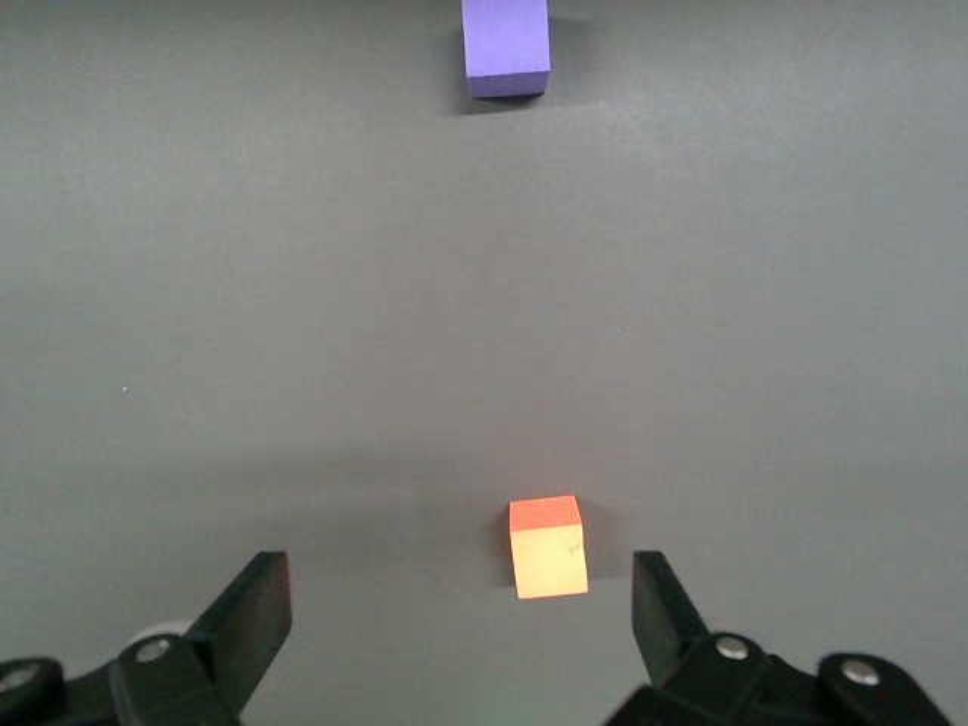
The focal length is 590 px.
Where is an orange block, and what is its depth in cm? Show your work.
Position in the image: (546, 548)
Edges: (542, 497), (553, 596)
Size in the image = sqrt((553 - 542)^2 + (596 - 497)^2) = 100 px
True size: about 8.5 cm
Distance from the camera = focal length * true size / size in the image = 590 * 8.5 / 100 = 50.1 cm
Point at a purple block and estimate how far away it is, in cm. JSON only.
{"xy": [504, 49], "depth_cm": 42.2}
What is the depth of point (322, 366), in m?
0.526
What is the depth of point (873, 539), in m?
0.539
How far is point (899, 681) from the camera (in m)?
0.094
